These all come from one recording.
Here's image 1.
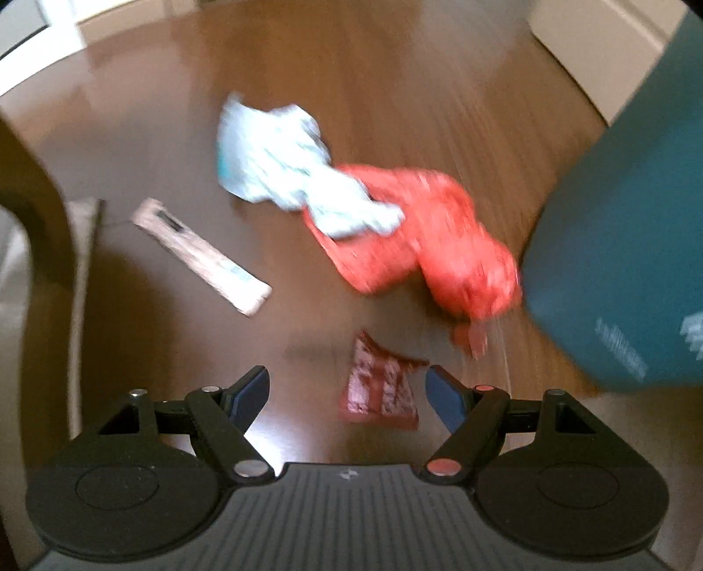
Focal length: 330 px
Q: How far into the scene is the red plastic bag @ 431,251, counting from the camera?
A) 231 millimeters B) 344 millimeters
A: A
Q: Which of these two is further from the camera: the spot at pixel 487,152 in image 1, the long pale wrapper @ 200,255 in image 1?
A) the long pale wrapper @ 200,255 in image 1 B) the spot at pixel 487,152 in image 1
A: B
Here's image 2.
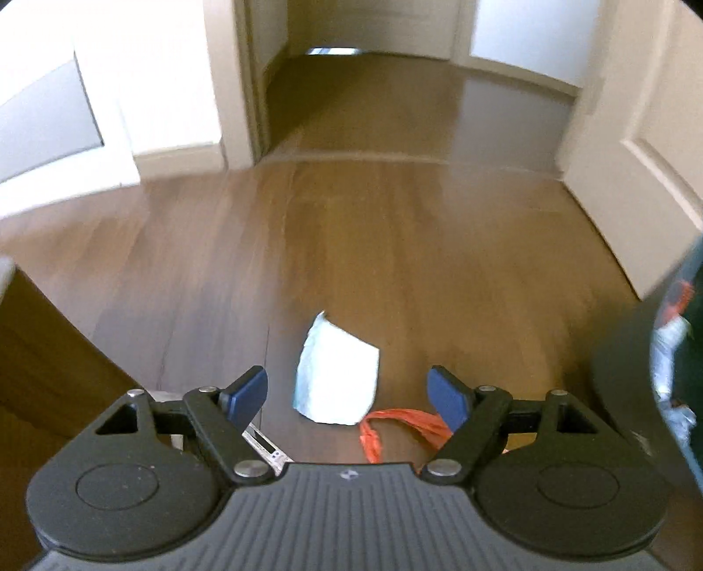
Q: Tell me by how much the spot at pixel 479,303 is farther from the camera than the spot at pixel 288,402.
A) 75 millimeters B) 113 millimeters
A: A
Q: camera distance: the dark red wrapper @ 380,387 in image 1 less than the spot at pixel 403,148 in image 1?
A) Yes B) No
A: A
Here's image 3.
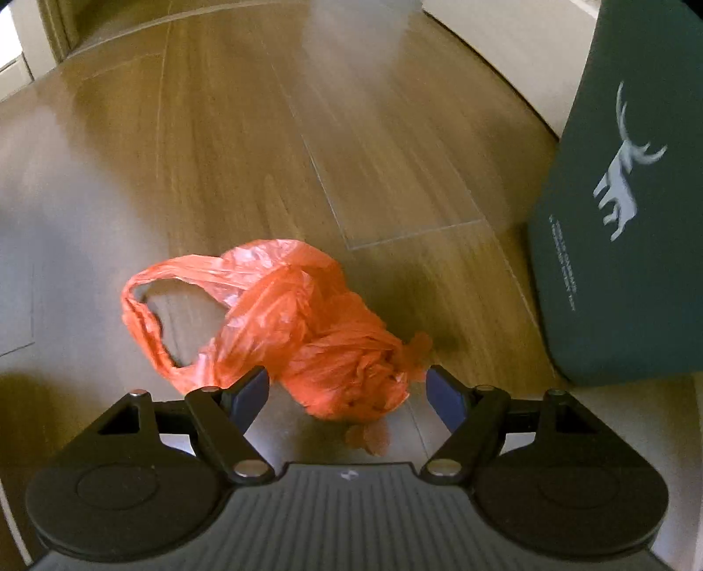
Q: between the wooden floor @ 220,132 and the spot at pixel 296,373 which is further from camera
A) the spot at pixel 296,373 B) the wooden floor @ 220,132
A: B
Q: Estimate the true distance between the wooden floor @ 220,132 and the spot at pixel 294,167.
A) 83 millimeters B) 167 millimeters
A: A
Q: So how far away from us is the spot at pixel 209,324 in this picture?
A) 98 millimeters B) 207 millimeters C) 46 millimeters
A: B
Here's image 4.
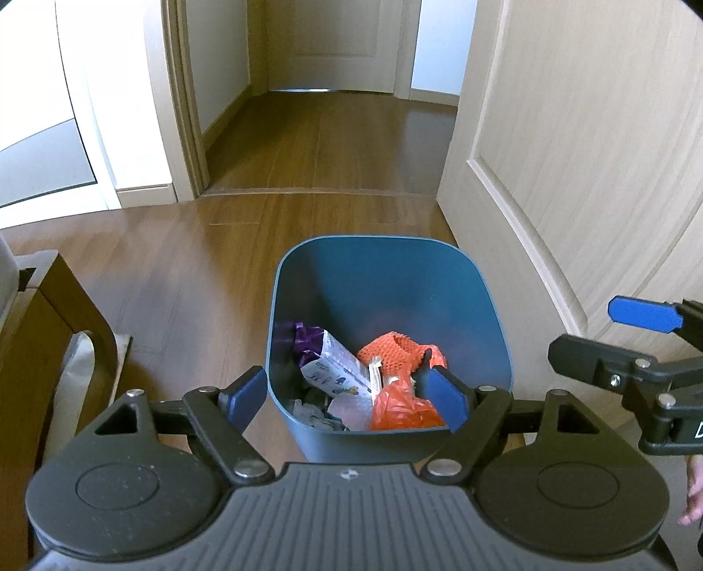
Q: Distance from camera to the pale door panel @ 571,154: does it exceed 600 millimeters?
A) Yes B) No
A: B
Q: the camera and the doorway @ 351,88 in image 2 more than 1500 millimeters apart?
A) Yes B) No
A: B
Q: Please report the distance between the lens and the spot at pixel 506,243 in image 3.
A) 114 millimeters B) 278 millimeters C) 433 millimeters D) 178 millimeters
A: B
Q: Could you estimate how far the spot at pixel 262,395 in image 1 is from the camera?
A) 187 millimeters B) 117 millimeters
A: B
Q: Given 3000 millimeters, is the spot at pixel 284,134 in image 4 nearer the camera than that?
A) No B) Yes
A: B
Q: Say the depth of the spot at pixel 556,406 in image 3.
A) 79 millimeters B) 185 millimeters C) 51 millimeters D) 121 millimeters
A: A
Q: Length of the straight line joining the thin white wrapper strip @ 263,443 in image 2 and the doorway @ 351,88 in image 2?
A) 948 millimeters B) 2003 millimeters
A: A
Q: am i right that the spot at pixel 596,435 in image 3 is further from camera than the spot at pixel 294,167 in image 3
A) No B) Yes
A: A
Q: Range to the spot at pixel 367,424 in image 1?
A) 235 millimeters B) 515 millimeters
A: A
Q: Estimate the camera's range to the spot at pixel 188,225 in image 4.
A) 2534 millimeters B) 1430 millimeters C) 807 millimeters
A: C
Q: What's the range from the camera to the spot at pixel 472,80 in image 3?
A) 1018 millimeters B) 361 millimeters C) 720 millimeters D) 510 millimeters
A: B
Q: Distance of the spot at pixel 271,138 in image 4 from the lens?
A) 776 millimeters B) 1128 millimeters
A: B
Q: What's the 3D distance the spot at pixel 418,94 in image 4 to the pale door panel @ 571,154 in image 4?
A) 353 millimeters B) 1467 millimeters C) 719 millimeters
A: B
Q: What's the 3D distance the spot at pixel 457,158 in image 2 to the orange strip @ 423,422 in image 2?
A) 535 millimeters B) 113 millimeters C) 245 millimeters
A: A
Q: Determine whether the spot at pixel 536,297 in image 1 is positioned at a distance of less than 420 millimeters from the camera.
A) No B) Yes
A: B
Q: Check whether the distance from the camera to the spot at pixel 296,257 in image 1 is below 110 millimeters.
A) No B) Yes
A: A
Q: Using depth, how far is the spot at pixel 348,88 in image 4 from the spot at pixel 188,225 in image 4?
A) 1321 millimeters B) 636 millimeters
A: A
